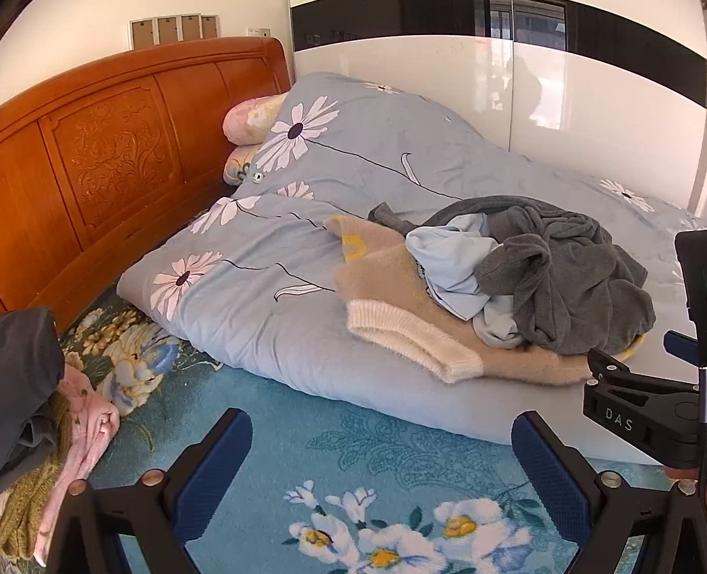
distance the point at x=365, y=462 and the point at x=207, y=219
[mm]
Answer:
603 millimetres
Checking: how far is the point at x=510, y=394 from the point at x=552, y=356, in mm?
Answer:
59 millimetres
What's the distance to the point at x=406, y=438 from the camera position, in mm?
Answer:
299 millimetres
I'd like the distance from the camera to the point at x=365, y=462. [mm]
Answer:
285 millimetres
